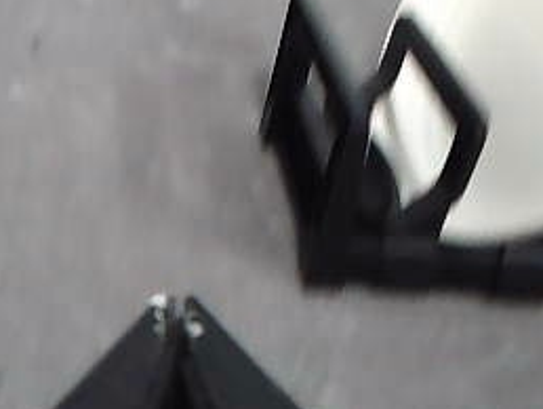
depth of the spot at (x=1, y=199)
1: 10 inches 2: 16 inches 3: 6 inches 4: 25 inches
2
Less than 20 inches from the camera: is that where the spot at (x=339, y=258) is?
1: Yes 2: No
1
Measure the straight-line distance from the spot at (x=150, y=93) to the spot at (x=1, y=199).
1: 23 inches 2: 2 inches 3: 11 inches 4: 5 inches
4
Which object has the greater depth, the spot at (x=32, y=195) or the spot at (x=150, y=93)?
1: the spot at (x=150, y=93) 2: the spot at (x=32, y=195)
1
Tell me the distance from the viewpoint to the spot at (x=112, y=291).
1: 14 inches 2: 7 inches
1
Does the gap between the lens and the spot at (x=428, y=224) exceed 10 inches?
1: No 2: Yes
2
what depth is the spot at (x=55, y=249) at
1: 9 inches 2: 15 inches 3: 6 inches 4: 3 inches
2
